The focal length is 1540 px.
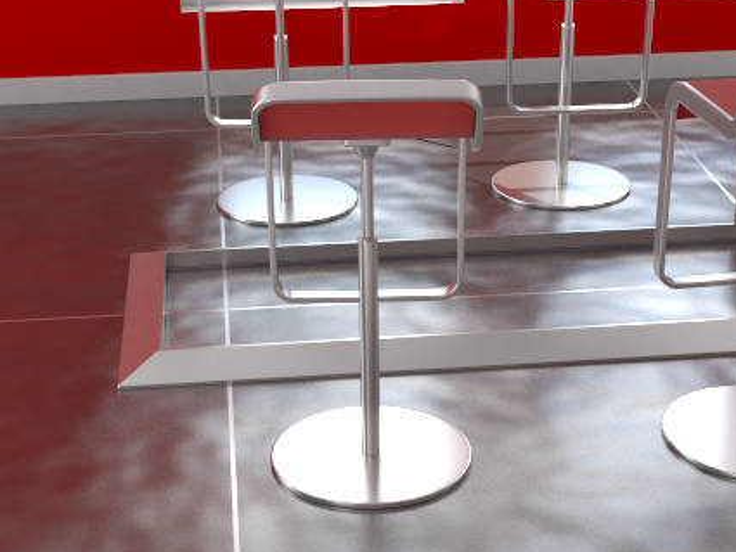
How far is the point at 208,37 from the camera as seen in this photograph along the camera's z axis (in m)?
5.55

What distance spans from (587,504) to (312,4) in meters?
3.03

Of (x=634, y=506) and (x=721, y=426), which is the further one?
(x=721, y=426)

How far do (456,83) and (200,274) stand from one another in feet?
5.26

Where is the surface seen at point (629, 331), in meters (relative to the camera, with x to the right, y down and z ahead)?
(0.62, 0.13, 3.63)

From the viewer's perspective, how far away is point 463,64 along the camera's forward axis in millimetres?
5654

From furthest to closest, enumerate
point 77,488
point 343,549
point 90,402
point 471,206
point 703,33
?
point 703,33 → point 471,206 → point 90,402 → point 77,488 → point 343,549

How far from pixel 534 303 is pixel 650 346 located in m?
0.39

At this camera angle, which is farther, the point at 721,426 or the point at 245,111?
the point at 245,111

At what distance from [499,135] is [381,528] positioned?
246 cm

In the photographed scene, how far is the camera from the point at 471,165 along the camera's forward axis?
4.88 metres

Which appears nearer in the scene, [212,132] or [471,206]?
[471,206]

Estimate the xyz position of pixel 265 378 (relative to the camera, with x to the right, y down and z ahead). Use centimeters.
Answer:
(-23, 23, 350)

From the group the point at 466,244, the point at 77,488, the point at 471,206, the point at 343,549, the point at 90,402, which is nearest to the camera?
the point at 343,549

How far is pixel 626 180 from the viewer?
15.4ft

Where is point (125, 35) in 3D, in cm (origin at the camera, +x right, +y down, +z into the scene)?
(-85, -84, 551)

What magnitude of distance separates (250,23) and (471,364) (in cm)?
237

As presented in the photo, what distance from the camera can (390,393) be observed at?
11.3ft

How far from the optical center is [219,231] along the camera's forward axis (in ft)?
14.4

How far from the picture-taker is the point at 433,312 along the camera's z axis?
3.85m

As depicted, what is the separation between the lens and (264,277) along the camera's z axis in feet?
13.3

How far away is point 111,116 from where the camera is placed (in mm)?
5401

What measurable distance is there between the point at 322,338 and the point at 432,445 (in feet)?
2.01
